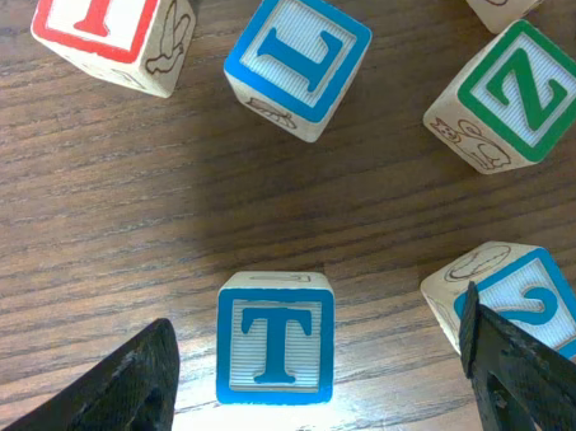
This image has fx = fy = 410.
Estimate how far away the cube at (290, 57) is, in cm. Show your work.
Actual span ≈ 3.0 cm
Edge pixels: (245, 30), (345, 90)
Span in pixels = √((345 − 245)² + (90 − 30)²) = 117 px
Depth = focal length × actual span / span in pixels = 410 × 3.0 / 117 = 10.5 cm
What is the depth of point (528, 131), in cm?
11.0
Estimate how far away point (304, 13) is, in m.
0.109
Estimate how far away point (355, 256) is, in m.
0.136
